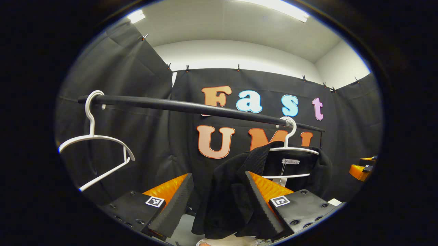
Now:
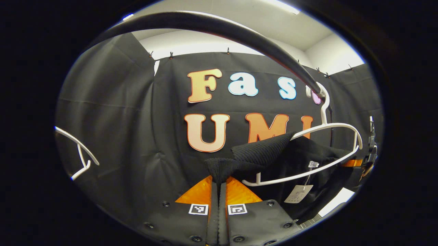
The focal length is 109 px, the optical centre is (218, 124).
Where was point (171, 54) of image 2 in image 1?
[188, 67]
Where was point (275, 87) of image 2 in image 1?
[278, 104]
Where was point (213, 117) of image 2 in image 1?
[221, 130]
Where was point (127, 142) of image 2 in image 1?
[146, 144]
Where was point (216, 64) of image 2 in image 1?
[227, 80]
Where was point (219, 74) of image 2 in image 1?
[229, 91]
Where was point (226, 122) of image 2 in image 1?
[231, 135]
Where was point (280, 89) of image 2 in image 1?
[283, 106]
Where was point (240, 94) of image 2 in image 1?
[246, 110]
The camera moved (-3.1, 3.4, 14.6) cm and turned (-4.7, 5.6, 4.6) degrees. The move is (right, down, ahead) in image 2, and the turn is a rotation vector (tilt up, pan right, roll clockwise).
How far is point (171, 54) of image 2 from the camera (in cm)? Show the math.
In image 1: (188, 67)
Lens distortion: too large to triangulate
Depth by eye ≈ 95.2 cm
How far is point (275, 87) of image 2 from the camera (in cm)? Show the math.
In image 1: (278, 104)
Lens distortion: too large to triangulate
Depth by eye ≈ 83.8 cm
